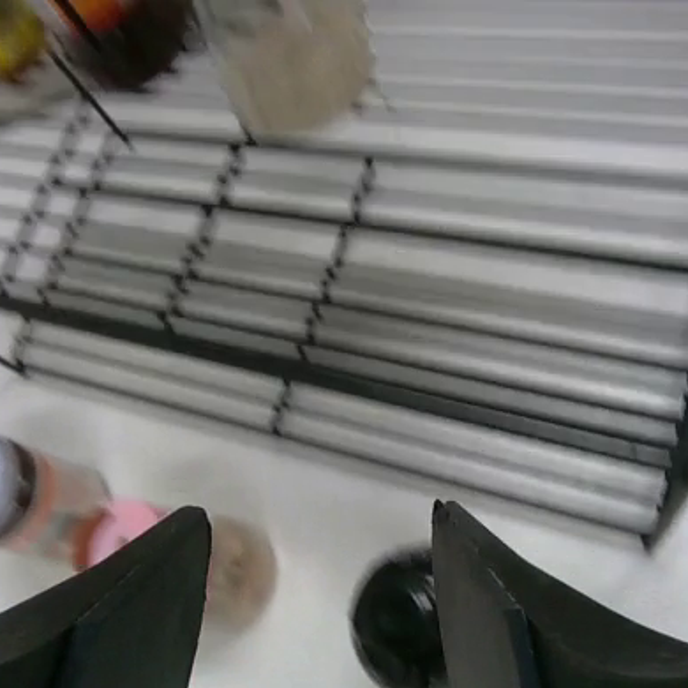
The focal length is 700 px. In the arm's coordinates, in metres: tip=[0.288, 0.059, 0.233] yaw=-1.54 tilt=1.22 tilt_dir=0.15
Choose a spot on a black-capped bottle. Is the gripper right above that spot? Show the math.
Black-capped bottle: at (397, 621)
Spot straight below the gripper: (422, 574)
Offset right in the picture: about -0.010 m
Offset up in the picture: about -0.016 m
Picture right, in the arm's axes = (cos(yaw), sin(yaw)) = (cos(-1.54), sin(-1.54)) = (0.031, -1.000)
Picture up, in the arm's axes = (-sin(yaw), cos(yaw)) = (1.000, 0.031)
Move = offset right * picture right + offset up * picture up = -0.010 * (0.031, -1.000) + (-0.016) * (1.000, 0.031) = (-0.016, 0.010) m
New position = tip + move = (0.288, 0.059) + (-0.016, 0.010) = (0.272, 0.069) m
Length of the move = sqrt((-0.016)^2 + 0.010^2) = 0.019 m
Lined up (within 0.02 m)? 0.019 < 0.02, so yes
